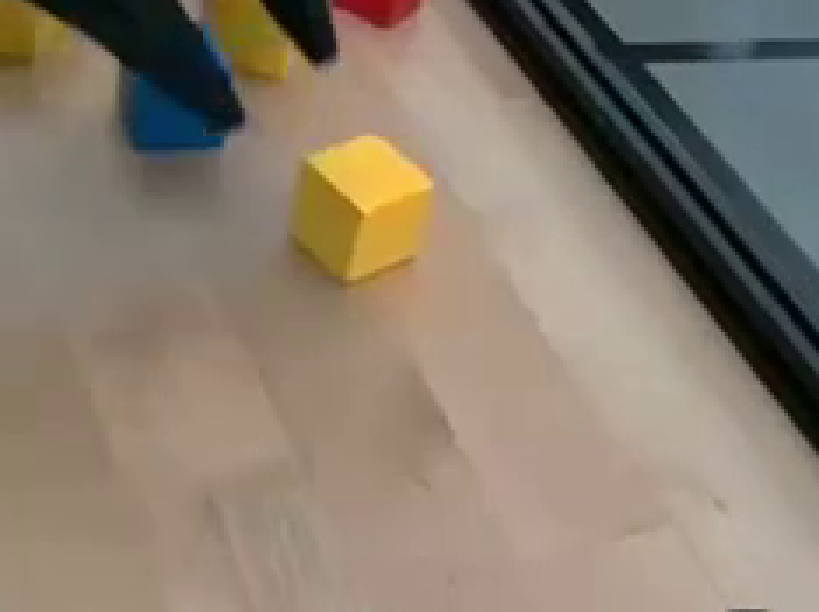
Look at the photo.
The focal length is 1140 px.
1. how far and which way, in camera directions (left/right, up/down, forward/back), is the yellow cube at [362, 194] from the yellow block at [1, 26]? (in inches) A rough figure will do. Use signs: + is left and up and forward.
(-5, -3, -2)
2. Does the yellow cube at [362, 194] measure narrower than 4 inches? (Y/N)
Y
